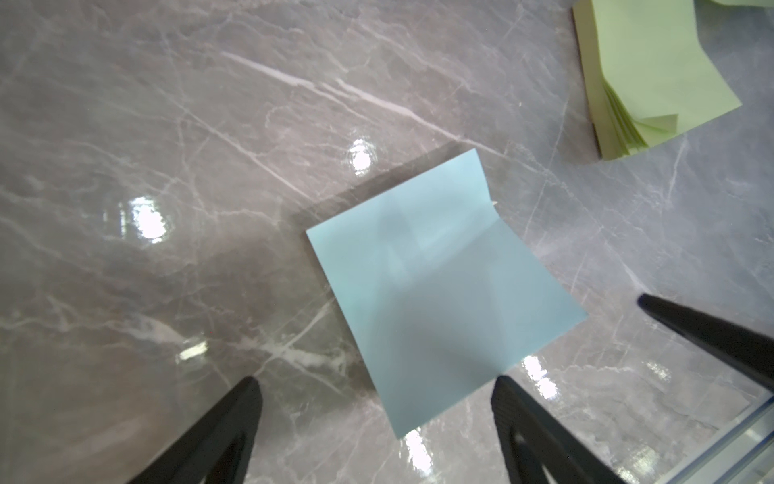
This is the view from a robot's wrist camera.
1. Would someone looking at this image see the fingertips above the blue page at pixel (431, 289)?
no
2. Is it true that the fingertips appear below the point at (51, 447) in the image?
no
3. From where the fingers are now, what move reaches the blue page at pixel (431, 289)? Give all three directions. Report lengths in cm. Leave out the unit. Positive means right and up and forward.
(+2.1, +2.2, +2.5)
